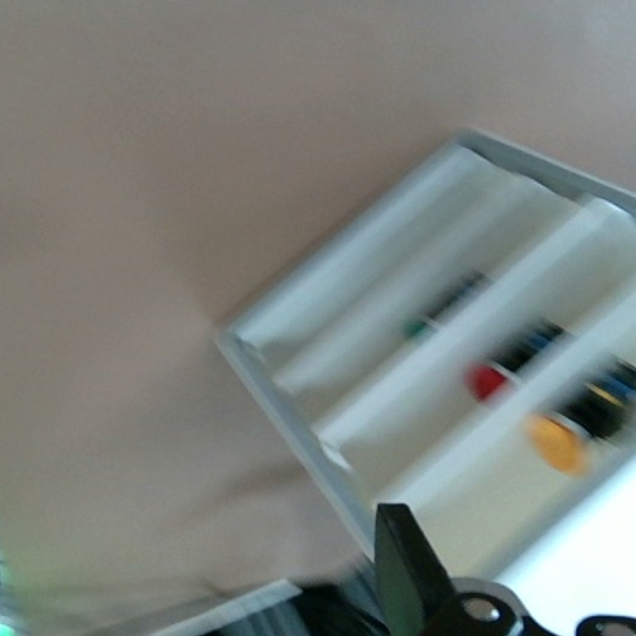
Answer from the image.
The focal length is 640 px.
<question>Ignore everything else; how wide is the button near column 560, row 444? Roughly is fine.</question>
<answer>Approx. 1 inch.</answer>
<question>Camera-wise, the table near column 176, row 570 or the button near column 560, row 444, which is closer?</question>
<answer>The button.</answer>
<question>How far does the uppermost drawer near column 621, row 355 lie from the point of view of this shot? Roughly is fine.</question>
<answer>Approx. 16 inches.</answer>
